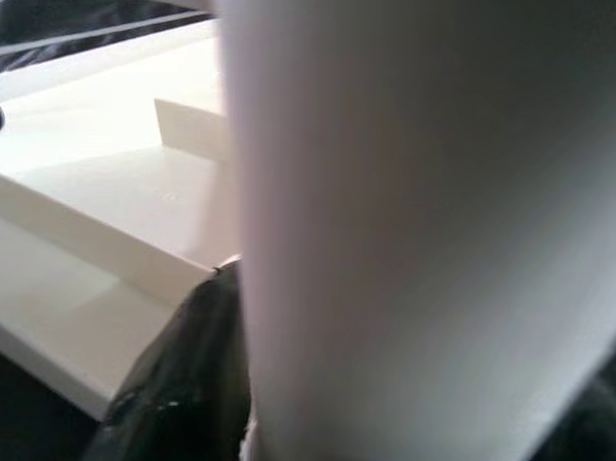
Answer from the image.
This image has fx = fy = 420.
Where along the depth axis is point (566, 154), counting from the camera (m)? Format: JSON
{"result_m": 0.053}

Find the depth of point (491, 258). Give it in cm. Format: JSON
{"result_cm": 5.9}

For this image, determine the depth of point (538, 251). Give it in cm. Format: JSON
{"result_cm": 6.0}

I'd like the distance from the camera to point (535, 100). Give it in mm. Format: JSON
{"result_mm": 49}

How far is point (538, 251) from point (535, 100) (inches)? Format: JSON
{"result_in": 0.9}

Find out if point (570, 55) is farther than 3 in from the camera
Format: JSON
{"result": false}

